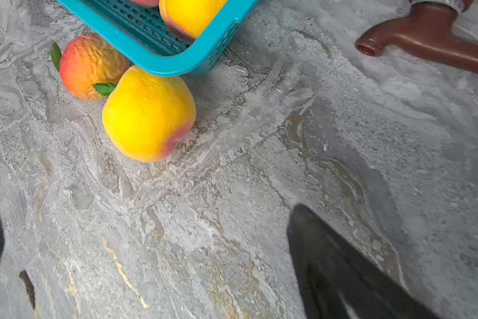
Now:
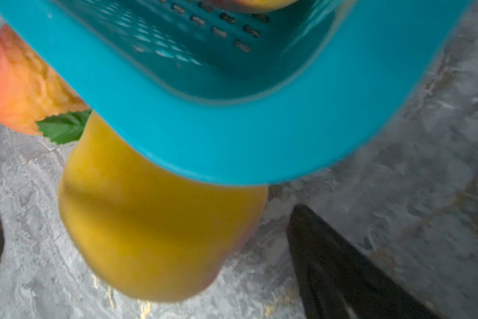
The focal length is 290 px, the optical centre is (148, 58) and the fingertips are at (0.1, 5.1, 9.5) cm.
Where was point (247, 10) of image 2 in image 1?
[191, 39]
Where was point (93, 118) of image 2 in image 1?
[127, 73]
